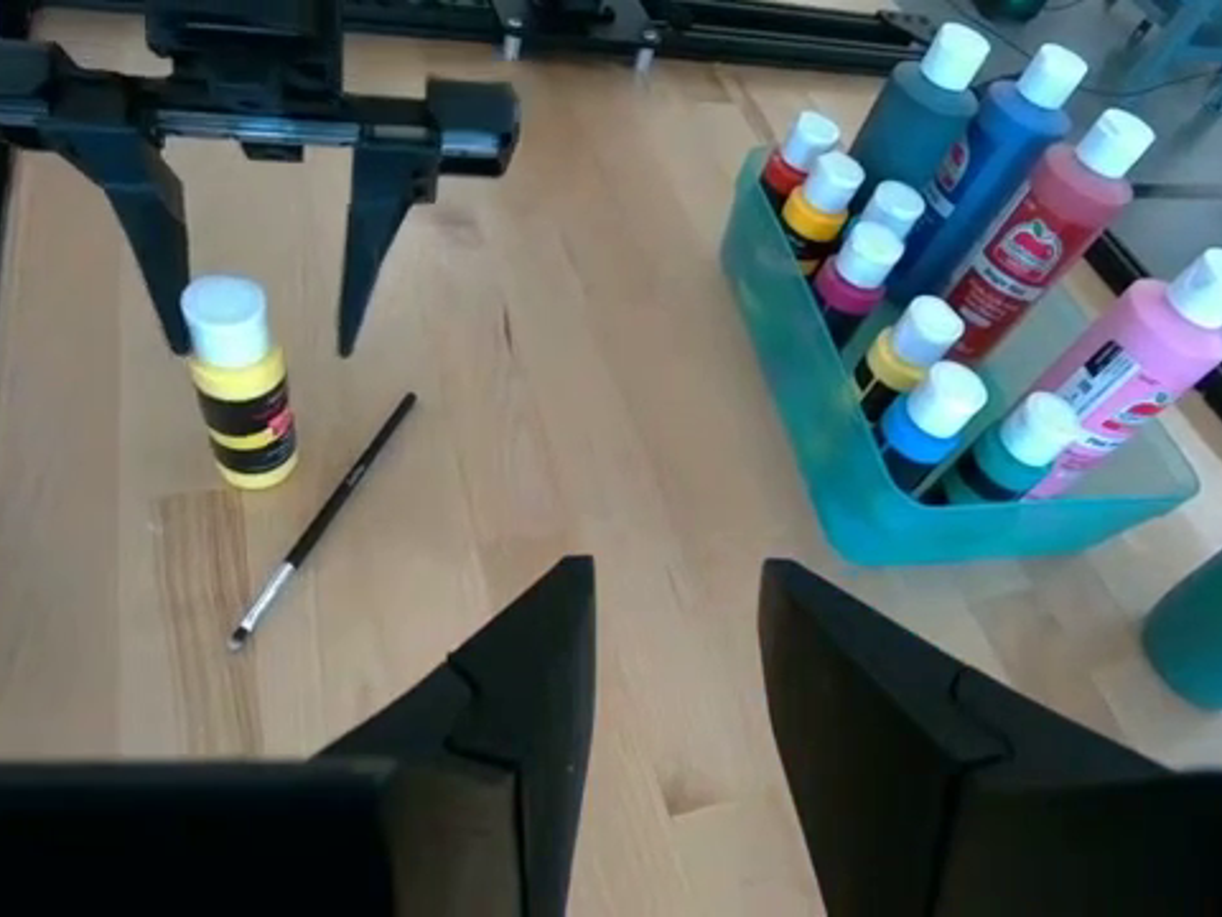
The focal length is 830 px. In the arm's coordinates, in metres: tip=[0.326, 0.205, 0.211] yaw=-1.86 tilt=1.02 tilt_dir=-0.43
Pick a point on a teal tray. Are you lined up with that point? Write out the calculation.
Teal tray: pixel (887, 531)
Spot straight below the gripper: (500, 890)
Offset right in the picture ≈ 0.163 m
Offset up in the picture ≈ 0.149 m
Picture right, in the arm's axes = (cos(yaw), sin(yaw)) = (cos(-1.86), sin(-1.86)) = (-0.285, -0.958)
Picture up, in the arm's axes = (-sin(yaw), cos(yaw)) = (0.958, -0.285)
Move = offset right × picture right + offset up × picture up = 0.163 × (-0.285, -0.958) + 0.149 × (0.958, -0.285) = (0.096, -0.199) m
New position = tip + move = (0.326, 0.205) + (0.096, -0.199) = (0.422, 0.006) m
Length of the move = √(0.096² + (-0.199)²) = 0.221 m
Lined up (within 0.02 m)? 0.221 ≥ 0.02, so no
